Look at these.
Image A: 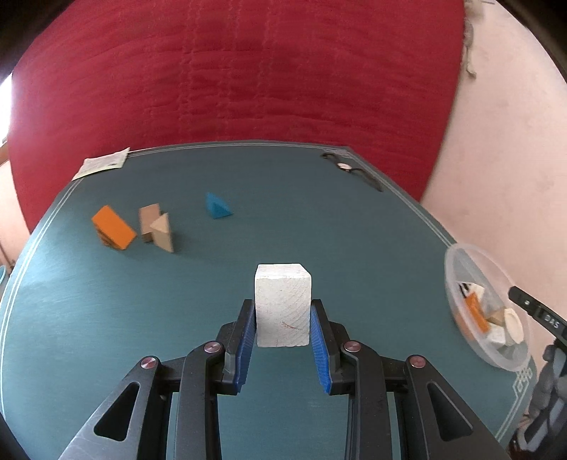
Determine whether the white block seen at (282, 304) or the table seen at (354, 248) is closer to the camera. The white block
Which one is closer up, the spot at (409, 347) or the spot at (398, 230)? The spot at (409, 347)
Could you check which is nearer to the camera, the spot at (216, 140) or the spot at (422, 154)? The spot at (216, 140)
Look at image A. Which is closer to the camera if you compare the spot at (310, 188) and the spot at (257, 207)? The spot at (257, 207)
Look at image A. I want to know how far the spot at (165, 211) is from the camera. 27 centimeters
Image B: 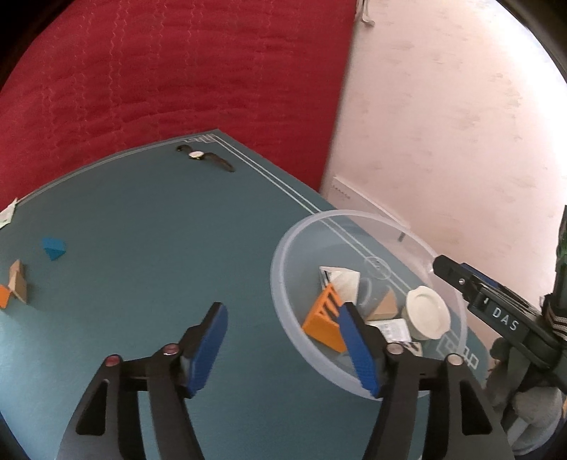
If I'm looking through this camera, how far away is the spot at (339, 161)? 88 centimeters
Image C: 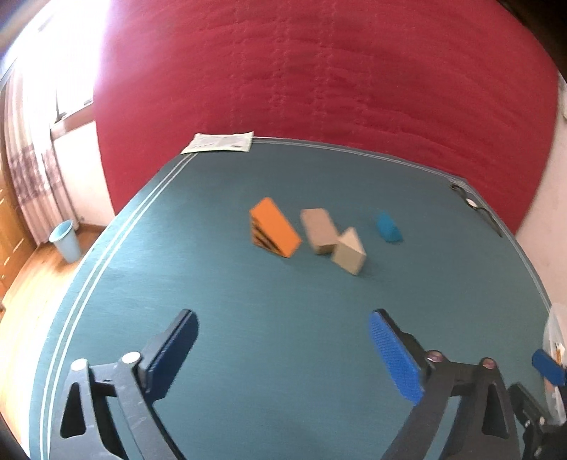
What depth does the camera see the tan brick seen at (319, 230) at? 22 centimeters
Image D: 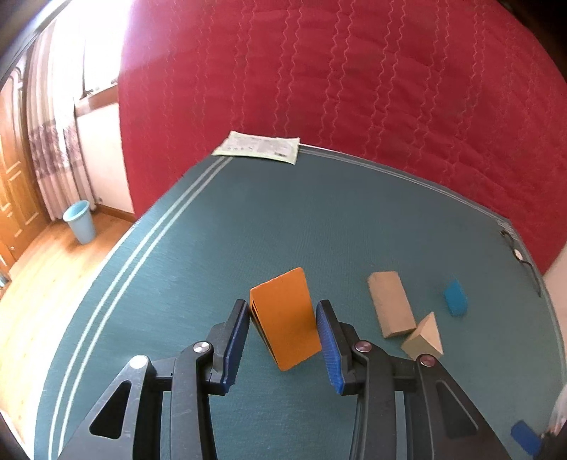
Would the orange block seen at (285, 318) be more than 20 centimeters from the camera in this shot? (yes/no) No
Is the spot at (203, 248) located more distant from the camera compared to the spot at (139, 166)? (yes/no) No
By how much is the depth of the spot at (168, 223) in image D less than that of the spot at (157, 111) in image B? 18 centimeters
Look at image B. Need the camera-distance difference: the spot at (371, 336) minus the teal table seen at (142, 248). -13 centimeters
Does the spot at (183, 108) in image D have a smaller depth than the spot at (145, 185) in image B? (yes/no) No
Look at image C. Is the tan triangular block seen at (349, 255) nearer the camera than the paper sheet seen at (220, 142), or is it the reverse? The tan triangular block
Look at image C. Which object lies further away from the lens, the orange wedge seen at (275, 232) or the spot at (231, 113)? The spot at (231, 113)
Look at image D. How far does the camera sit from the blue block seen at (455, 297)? 17 centimeters
